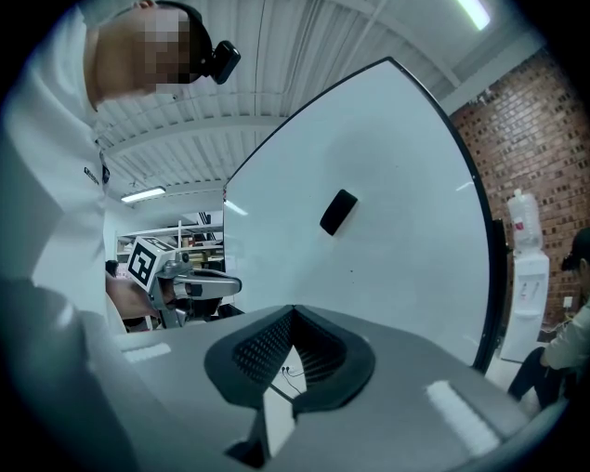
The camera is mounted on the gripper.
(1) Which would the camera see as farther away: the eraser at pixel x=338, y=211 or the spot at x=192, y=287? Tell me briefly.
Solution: That would be the eraser at pixel x=338, y=211.
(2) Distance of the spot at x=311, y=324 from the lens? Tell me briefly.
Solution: About 7.9 centimetres from the camera.
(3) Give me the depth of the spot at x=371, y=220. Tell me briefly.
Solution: 29.8 centimetres from the camera.
